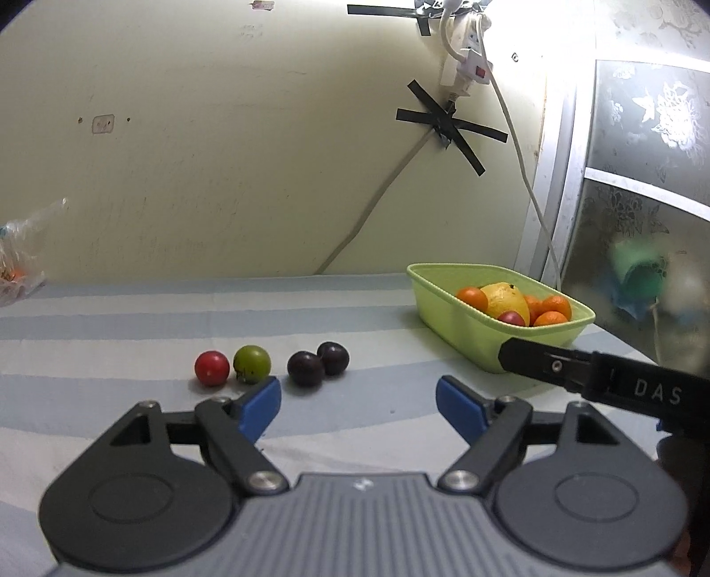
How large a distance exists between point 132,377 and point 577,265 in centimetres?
73.4

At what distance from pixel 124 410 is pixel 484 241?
2.021 ft

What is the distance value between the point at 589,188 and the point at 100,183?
2.720 feet

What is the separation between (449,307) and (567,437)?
228 mm

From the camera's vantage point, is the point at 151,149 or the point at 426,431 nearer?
the point at 426,431

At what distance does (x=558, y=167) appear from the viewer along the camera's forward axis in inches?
21.43

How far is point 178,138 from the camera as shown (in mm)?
337

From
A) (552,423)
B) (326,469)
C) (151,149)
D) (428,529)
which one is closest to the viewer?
(428,529)

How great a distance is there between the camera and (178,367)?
22.4 centimetres

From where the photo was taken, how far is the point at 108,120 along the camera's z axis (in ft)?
0.920

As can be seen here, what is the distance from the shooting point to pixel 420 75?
1.371 feet

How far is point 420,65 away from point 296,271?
381 mm

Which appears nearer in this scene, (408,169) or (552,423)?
(552,423)

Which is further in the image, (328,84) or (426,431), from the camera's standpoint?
(328,84)

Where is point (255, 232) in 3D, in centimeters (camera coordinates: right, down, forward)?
(-15.0, -10.1, 43.6)

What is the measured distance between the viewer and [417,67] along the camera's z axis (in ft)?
1.346

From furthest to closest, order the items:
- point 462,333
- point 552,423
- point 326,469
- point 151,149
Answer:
point 151,149
point 462,333
point 326,469
point 552,423

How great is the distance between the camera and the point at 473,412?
0.106 m

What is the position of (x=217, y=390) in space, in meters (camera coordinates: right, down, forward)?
(-0.102, 0.059, 0.210)

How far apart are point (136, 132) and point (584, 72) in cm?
80.9

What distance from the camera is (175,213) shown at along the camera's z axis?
37.7 cm

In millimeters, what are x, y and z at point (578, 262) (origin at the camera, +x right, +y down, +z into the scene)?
(442, -89, 572)

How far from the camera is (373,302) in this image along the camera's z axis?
40.7 centimetres
